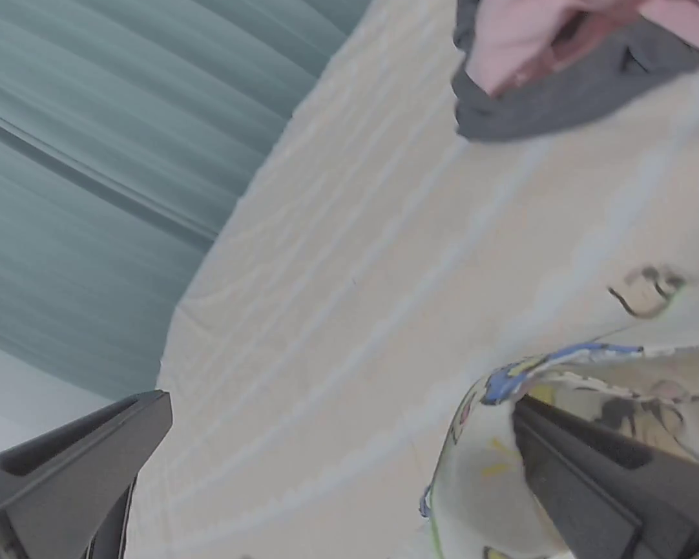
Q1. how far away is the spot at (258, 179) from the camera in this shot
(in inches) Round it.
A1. Depth: 37 in.

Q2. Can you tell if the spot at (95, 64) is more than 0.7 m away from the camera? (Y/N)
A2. Y

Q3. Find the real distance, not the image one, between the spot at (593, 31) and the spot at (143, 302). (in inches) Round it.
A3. approx 72 in

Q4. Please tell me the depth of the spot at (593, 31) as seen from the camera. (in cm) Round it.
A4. Maybe 16 cm.

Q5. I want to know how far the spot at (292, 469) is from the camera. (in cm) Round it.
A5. Around 28 cm.

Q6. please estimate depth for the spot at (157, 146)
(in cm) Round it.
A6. Maybe 113 cm.

